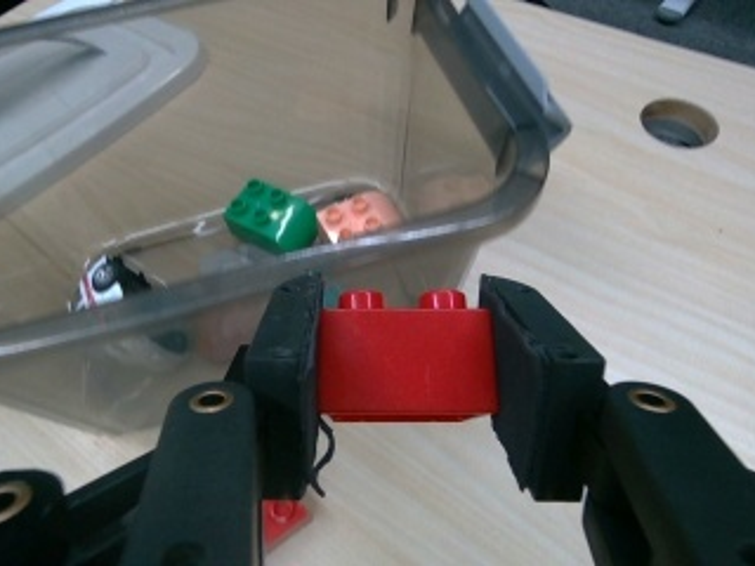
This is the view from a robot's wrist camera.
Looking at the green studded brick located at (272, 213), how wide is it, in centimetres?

About 3.6 cm across.

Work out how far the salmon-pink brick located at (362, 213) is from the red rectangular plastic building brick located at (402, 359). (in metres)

The distance is about 0.204 m.

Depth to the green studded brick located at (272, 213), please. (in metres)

Looks like 0.296 m.

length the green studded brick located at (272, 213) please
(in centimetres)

My estimate is 5.3 cm.

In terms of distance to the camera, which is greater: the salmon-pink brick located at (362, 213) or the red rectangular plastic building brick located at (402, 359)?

I think the salmon-pink brick.

